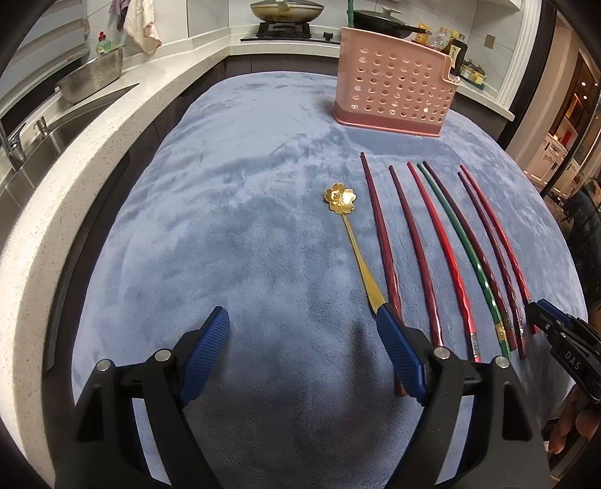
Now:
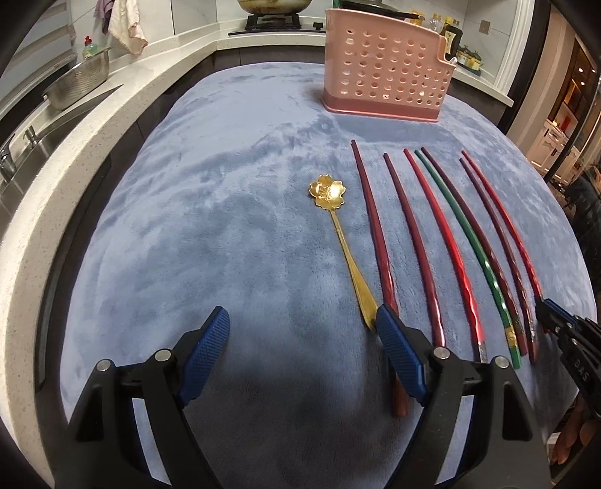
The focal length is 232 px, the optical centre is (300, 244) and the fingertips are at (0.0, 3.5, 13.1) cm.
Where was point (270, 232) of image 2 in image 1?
[290, 231]
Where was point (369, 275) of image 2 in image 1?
[376, 272]
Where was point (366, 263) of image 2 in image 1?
[373, 261]
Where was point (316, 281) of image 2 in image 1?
[331, 274]
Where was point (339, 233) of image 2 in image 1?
[349, 234]
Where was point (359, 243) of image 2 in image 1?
[367, 244]
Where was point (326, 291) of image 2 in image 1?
[339, 283]
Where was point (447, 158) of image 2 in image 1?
[446, 172]
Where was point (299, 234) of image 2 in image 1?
[315, 234]
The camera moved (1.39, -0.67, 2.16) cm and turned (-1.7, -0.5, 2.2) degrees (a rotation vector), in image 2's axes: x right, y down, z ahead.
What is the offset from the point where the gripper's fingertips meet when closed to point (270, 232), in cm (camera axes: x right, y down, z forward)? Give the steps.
Same point in image 1: (290, 231)
Lens distortion: small
With the camera's turn undone = (290, 231) rotated by (1.7, 0.5, -2.2) degrees = (291, 224)
Shift in x = 291 − 270 = 21 px
Pixels from centre = 291 − 300 = -9 px
Depth = (focal length × move right − pixels from centre × move ahead) / shift = (232 × 1.39 − (-9) × 2.16) / 21 = (322.48 − (-19.44)) / 21 = 341.92 / 21 = 16.3 cm
Right of the camera = (x − centre x) × depth / focal length = (270 − 300) × 16.3 / 232 = -2.1 cm
Down from the camera = (y − centre y) × depth / focal length = (232 − 244) × 16.3 / 232 = -0.8 cm
From the fingertips = (right, down, depth) − fingertips = (-2.1, -0.8, 16.3) − (0.0, 3.5, 13.1) = (-2.1, -4.3, 3.2) cm
Between the fingers? no
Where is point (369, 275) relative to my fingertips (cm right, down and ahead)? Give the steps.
Same point in image 1: (376, 272)
Lens distortion: small
With the camera's turn undone = (376, 272) rotated by (1.7, 0.5, -2.2) degrees = (379, 262)
Shift in y = 262 − 275 = -13 px
Pixels from centre = 262 − 244 = 18 px
Depth = (focal length × move down − pixels from centre × move ahead) / shift = (232 × (-0.67) − 18 × 2.16) / (-13) = (-155.44 − 38.88) / (-13) = -194.32 / (-13) = 14.9 cm
Right of the camera ≈ 4.6 cm
Down from the camera ≈ 2.1 cm
From the fingertips = (right, down, depth) − fingertips = (4.6, 2.1, 14.9) − (0.0, 3.5, 13.1) = (4.6, -1.4, 1.8) cm
Between the fingers? no
